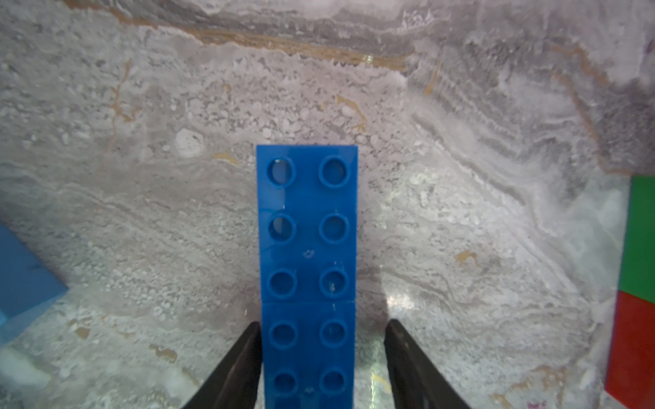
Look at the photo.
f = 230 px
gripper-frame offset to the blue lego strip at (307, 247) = 0.2 in to the left, 1.7 in up, 0.1 in back
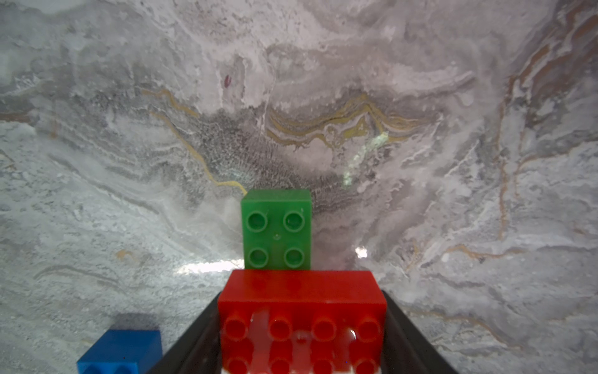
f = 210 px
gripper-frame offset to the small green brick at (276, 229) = 0.4 in to the left, 1.1 in up, 0.5 in forward
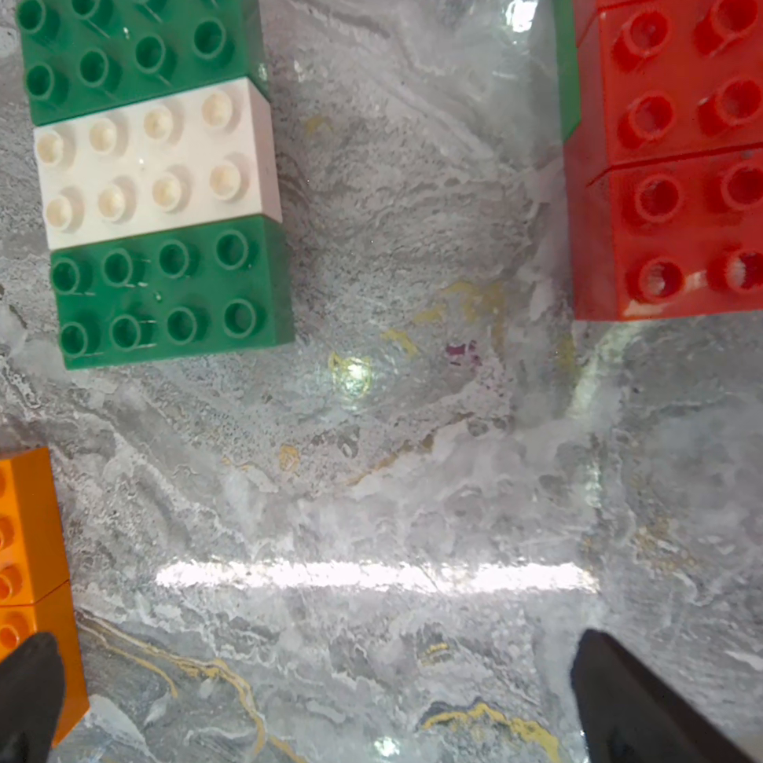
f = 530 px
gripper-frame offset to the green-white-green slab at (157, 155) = 1.7 in to the left, 2.8 in up, 3.3 in forward
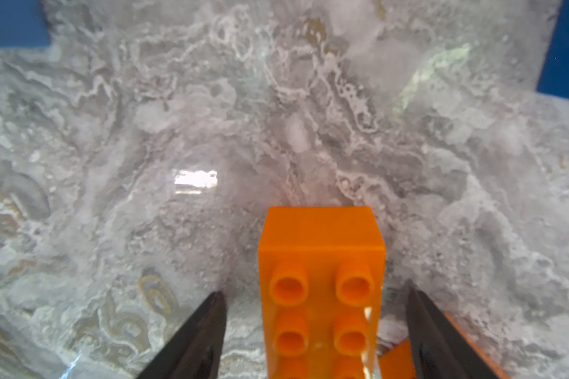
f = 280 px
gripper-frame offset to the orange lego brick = 0.1 in to the right, 0.9 in up, 0.5 in back
